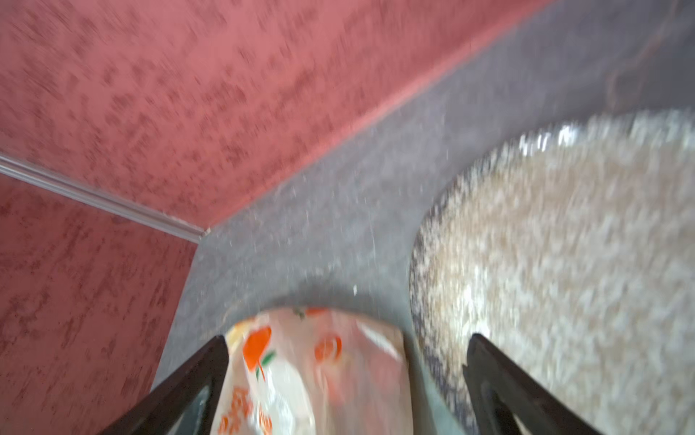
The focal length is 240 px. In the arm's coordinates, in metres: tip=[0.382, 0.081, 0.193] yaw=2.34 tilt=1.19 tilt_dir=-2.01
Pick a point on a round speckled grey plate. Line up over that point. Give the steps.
Round speckled grey plate: at (496, 162)
Going straight down, the gripper lands at: (482, 373)
Offset right in the image ~ 0.068 m
Offset up in the image ~ 0.174 m
Image right, in the arm's axes = (cos(yaw), sin(yaw)) = (cos(2.34), sin(2.34)) = (-0.696, 0.718)
Image up, in the arm's axes = (-sin(yaw), cos(yaw)) = (-0.718, -0.696)
Move = offset right * image right + offset up * image up = 0.068 * (-0.696, 0.718) + 0.174 * (-0.718, -0.696) = (-0.172, -0.072) m
New position = tip + move = (0.382, 0.081) + (-0.172, -0.072) = (0.210, 0.009) m
Length of the move = sqrt((-0.172)**2 + (-0.072)**2) = 0.186 m
Lined up already (within 0.02 m)? 0.186 >= 0.02, so no
